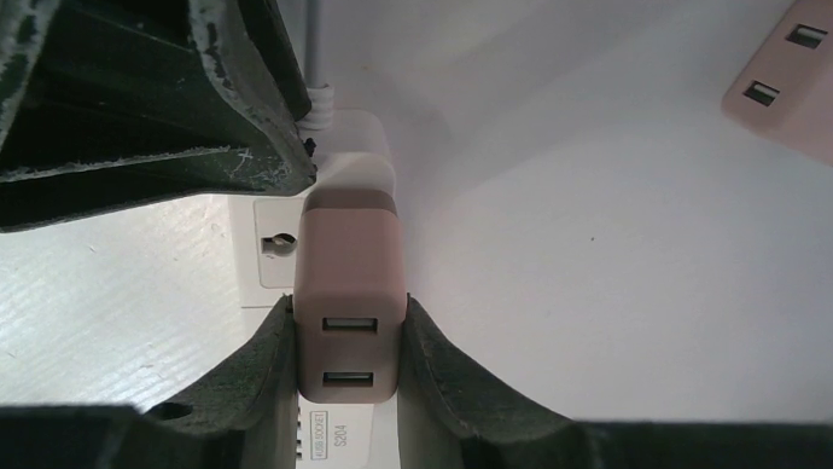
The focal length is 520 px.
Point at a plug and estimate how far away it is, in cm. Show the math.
Position in the image: (794, 97)
Edges: (793, 6), (793, 148)
Apparent span = 148 - 6 = 142 px
Actual span: about 4.2 cm
Distance from the camera = focal length * actual span / apparent span = 520 * 4.2 / 142 = 15.4 cm
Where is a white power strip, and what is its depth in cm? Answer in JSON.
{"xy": [332, 438], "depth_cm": 21.5}
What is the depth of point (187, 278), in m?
0.201
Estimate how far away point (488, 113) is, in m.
0.170
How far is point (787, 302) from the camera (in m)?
0.236
